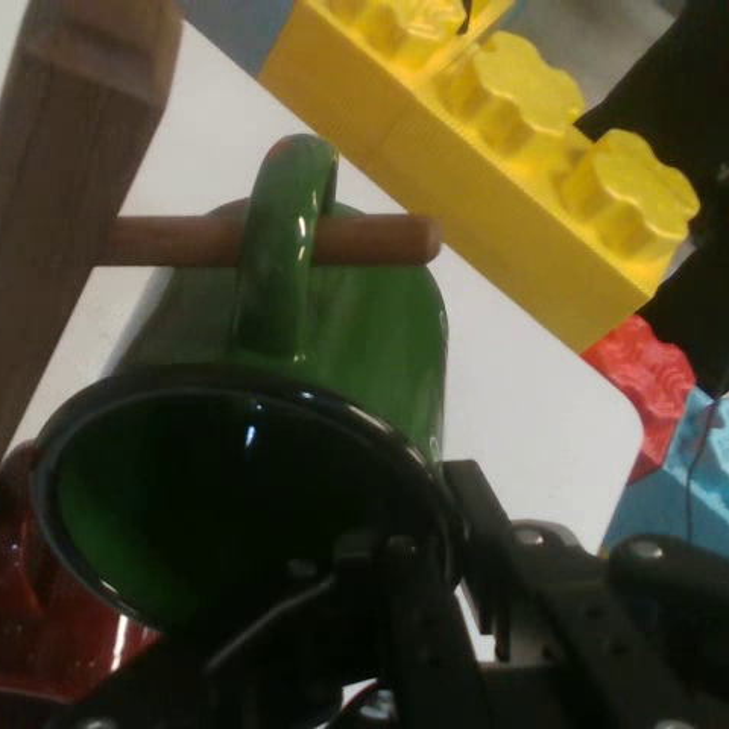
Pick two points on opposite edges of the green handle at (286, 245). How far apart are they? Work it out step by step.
Physical span ≈ 1.2 cm
Opposite edges: (241, 237), (312, 250)
Apparent span = sqrt((312 - 241)^2 + (250 - 237)^2) = 72 px
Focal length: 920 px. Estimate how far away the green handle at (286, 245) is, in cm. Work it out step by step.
Distance from the camera = focal length * physical span / apparent span = 920 * 1.2 / 72 = 15.3 cm
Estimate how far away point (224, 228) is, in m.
0.157
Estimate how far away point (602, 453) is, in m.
0.575
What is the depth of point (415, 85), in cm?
85.9
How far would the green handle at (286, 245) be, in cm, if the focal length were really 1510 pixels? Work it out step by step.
Distance from the camera = focal length * physical span / apparent span = 1510 * 1.2 / 72 = 25.2 cm
